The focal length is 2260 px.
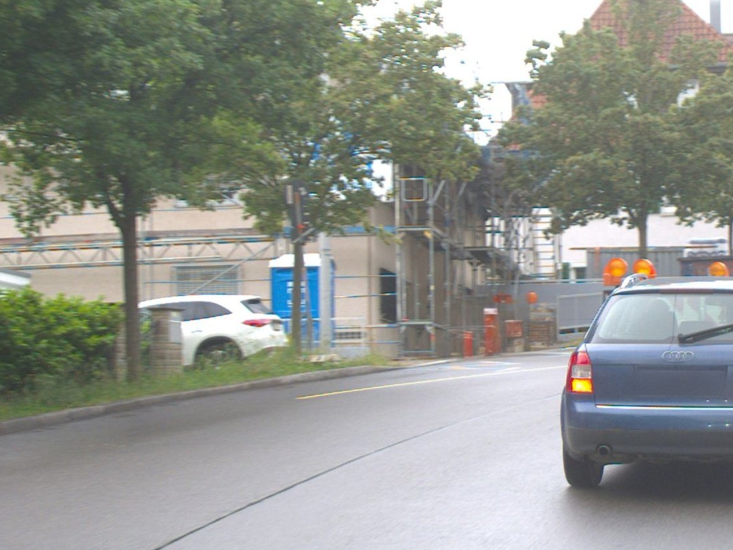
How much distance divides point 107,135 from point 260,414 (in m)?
4.71

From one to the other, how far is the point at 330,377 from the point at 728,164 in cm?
2109

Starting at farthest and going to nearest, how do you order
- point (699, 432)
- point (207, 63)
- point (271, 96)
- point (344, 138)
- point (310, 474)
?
1. point (344, 138)
2. point (271, 96)
3. point (207, 63)
4. point (310, 474)
5. point (699, 432)

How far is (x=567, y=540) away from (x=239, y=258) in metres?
38.1

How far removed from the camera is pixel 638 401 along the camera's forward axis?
14.0m

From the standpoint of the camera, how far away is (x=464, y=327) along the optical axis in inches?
2023

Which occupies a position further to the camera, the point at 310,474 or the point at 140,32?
the point at 140,32

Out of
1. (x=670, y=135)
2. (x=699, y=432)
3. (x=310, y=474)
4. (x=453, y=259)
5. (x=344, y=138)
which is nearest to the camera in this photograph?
(x=699, y=432)

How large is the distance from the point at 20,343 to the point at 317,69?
6867mm

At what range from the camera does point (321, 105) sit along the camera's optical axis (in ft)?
109

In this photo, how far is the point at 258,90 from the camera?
27911 mm

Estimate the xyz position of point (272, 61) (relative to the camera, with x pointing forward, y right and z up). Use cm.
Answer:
(2822, -117, 264)

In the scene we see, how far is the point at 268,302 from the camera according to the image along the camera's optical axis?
4099cm

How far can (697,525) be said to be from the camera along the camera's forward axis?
13549mm

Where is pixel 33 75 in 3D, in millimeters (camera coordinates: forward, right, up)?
(21544, -3162, 1881)

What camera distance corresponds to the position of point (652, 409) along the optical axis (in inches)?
549

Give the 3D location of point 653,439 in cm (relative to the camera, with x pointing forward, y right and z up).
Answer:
(1394, 177, -101)

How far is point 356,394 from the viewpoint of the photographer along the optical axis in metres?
28.2

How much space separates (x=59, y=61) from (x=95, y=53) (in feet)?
3.44

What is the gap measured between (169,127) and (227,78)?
917 mm

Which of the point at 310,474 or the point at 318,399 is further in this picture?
the point at 318,399

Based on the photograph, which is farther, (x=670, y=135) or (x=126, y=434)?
(x=670, y=135)

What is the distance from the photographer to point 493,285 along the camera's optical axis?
57.6m
